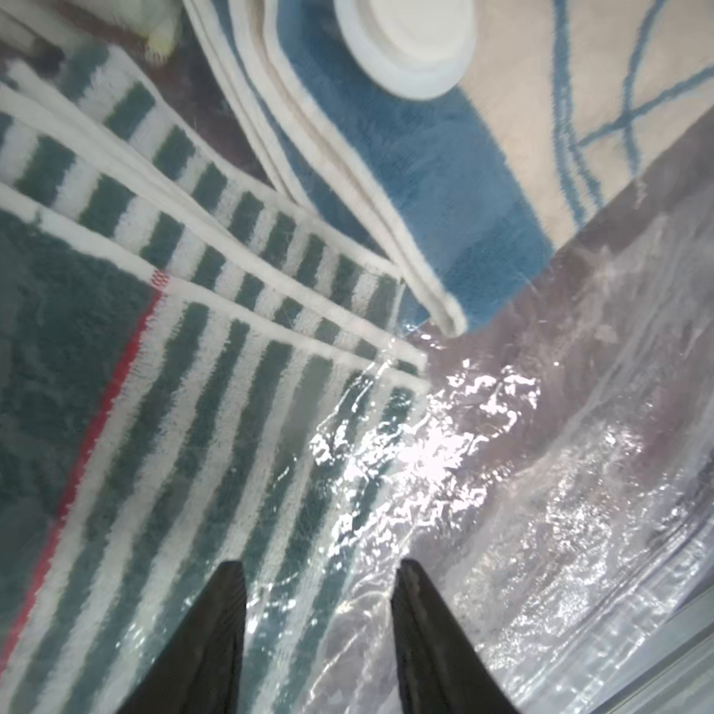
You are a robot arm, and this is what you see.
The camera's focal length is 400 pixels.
how far forward along the gripper's pointing direction is the striped towel near 474,177 relative to the finger tips
A rough figure will do. 10 centimeters
Exercise: find the lateral displacement from the fingertips to the green-striped towel near 58,159. A rough figure will do. Left: 7 centimeters
Give me the side offset to the striped towel near 474,177, measured from the fingertips. A rough figure will do. Right: 6 centimeters
Given the gripper's current pointing direction, how far ahead of the fingertips is the green-striped towel near 58,159? A rough figure will do. 5 centimeters
